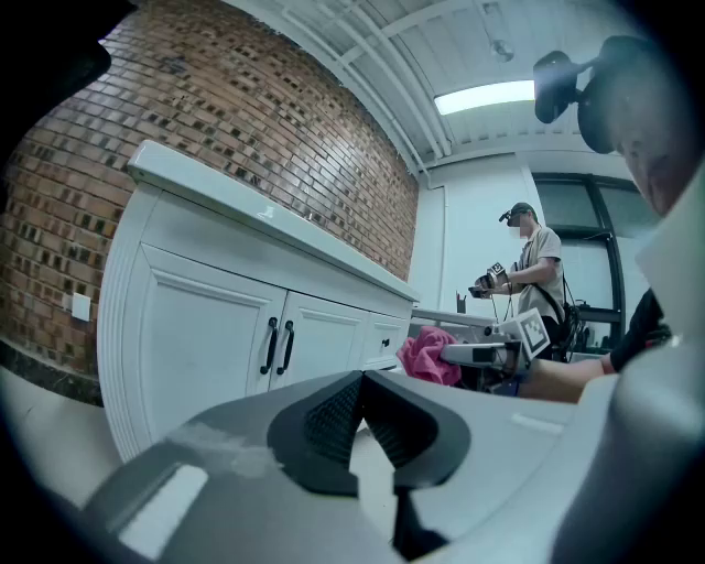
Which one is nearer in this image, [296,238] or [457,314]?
[296,238]

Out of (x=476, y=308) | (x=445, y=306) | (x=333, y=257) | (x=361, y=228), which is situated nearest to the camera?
(x=333, y=257)

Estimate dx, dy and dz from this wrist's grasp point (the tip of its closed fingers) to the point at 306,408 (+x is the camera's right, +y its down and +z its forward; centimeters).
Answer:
(-3.0, 0.0, -4.9)

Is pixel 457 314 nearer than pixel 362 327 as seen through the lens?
No

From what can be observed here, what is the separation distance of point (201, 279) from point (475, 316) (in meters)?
1.177

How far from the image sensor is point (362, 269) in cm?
45.9

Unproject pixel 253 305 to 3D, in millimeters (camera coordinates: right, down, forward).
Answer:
(-199, 42, 291)

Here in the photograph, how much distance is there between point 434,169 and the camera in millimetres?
2020

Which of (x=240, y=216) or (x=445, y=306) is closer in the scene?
(x=240, y=216)

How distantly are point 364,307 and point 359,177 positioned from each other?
43.83 inches

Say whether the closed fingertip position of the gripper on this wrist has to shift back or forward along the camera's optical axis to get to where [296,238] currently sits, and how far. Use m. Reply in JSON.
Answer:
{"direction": "forward", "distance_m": 0.195}

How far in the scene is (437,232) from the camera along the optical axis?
180.1cm

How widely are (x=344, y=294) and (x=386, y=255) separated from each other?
1125 mm

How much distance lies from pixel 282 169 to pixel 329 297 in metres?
0.785

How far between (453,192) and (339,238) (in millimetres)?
1754

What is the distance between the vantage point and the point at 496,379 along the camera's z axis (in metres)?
0.181

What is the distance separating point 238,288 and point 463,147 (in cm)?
286.5

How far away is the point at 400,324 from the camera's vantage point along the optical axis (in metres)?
0.727

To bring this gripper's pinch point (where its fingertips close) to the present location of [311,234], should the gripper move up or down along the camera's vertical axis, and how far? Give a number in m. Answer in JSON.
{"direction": "up", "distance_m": 0.157}

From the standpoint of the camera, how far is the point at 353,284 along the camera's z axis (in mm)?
489

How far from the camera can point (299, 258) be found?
357 mm

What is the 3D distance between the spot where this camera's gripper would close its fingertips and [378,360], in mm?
567

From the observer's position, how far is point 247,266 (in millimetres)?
277

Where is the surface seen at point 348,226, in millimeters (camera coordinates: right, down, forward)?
(-56, -407, 1131)

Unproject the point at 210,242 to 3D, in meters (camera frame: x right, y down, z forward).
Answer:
(-0.247, -0.070, 0.225)

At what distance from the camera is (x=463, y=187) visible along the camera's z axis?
67.75 inches

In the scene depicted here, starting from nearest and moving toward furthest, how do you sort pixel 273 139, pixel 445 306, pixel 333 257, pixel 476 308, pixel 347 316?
pixel 333 257
pixel 347 316
pixel 273 139
pixel 476 308
pixel 445 306
